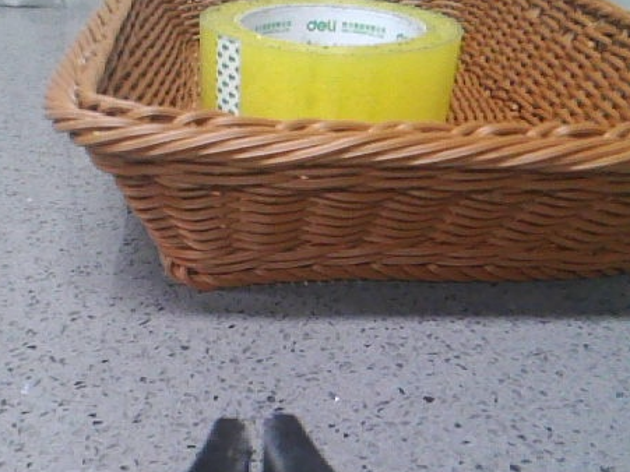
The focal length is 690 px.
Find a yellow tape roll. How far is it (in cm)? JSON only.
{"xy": [359, 59], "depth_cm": 24.9}
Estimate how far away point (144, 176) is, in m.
0.191
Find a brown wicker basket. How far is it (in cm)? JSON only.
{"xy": [562, 166], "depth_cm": 18.3}
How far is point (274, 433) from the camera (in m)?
0.105
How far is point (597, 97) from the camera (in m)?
0.307
